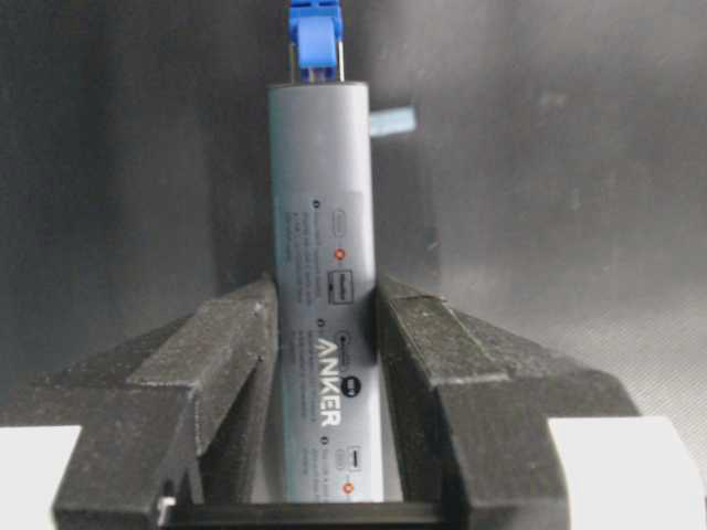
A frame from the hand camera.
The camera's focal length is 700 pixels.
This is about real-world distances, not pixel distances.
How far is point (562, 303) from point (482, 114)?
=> My estimate is 0.047 m.
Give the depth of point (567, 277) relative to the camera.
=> It's roughly 0.161 m from the lens.
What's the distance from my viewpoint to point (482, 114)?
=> Estimated at 0.159 m.
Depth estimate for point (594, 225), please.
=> I'd estimate 0.160 m.
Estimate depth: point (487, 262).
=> The depth is 0.161 m.
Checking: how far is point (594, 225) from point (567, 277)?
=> Approximately 0.013 m.
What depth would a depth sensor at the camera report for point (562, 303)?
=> 0.161 m, roughly.
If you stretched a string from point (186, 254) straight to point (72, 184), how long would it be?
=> I get 0.031 m.
